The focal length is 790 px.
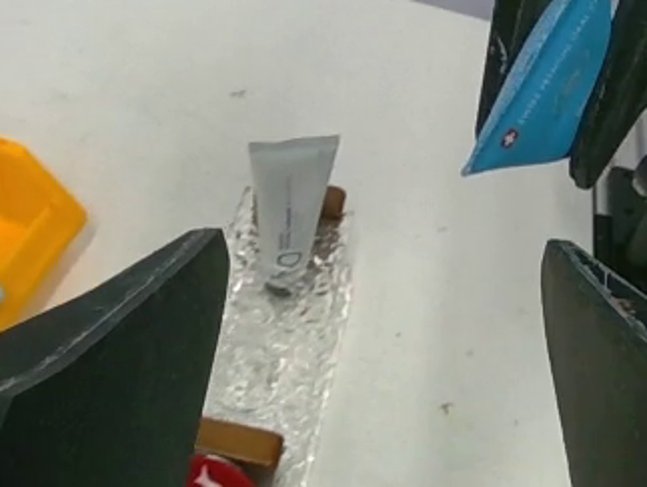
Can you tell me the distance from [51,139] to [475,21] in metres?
0.417

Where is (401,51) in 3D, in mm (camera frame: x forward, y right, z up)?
(730, 74, 182)

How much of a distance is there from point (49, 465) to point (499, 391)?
19.64 inches

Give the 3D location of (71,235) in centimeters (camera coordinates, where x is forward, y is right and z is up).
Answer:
(55.1, -16.8, 0.7)

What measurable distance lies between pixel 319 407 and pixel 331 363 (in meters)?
0.032

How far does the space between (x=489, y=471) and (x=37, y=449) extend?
479mm

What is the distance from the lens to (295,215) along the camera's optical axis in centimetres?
46.8

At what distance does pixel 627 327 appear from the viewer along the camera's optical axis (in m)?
0.095

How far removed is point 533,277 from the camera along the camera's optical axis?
0.610 m

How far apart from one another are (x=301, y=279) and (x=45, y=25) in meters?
0.343

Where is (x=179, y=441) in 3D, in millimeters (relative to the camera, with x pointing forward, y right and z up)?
(129, -22, -30)

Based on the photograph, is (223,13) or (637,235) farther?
(223,13)

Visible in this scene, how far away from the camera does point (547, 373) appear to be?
56.5cm

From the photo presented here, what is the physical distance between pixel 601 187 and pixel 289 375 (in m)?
0.327

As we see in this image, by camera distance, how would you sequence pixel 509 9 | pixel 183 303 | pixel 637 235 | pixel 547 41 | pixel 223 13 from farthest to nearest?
pixel 223 13 > pixel 637 235 > pixel 509 9 > pixel 547 41 > pixel 183 303

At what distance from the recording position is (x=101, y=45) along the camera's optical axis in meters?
0.685

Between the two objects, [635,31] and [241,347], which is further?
[241,347]

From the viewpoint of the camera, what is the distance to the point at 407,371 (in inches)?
21.81

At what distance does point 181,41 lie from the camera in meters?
0.700

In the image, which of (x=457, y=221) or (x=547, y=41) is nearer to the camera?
(x=547, y=41)

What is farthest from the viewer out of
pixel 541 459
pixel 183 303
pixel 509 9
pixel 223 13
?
pixel 223 13

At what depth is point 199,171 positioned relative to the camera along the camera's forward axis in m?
0.625

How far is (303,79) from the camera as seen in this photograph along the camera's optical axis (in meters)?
0.693
